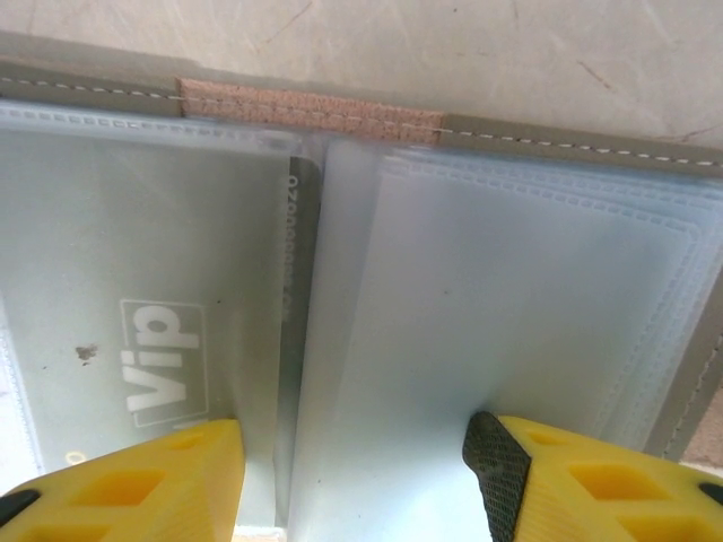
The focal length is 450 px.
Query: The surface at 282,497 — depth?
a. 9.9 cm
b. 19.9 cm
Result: a.
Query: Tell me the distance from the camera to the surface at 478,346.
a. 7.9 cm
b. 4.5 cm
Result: a.
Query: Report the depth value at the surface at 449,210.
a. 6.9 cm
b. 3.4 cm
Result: a.
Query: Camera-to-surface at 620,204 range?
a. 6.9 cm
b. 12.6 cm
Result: a.
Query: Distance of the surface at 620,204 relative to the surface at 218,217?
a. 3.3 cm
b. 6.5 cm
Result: b.
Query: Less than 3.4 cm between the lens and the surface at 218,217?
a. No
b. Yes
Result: a.
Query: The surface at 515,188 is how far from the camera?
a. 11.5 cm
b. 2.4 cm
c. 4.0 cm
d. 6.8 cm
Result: d.
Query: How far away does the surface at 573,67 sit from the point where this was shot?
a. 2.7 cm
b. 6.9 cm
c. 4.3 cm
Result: b.
